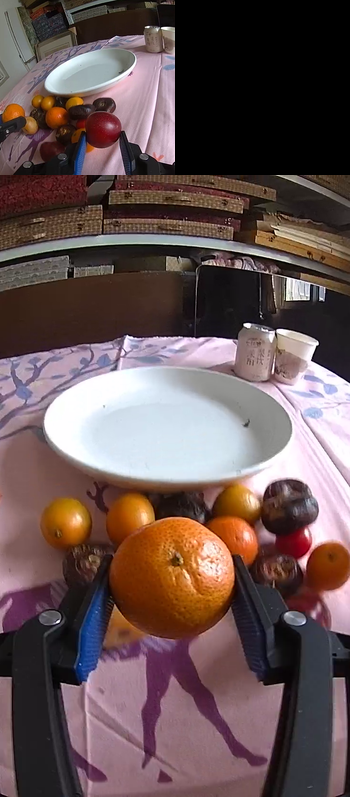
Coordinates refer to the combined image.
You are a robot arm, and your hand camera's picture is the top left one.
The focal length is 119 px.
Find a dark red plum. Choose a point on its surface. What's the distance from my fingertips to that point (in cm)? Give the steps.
Where the fingertips would meet: pixel (104, 137), depth ~ 12.9 cm
Dark red plum: pixel (103, 129), depth ~ 10.7 cm
Forward = object depth - fingertip depth = 10.7 - 12.9 = -2.2 cm
Right of the fingertips ~ -0.1 cm
Down from the fingertips ~ -1.3 cm
Distance = sqrt(forward**2 + right**2 + down**2) = sqrt((-2.2)**2 + (-0.1)**2 + (-1.3)**2) = 2.6 cm
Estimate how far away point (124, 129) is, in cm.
18.2
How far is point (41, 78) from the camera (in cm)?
43.5
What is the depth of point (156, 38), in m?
0.315
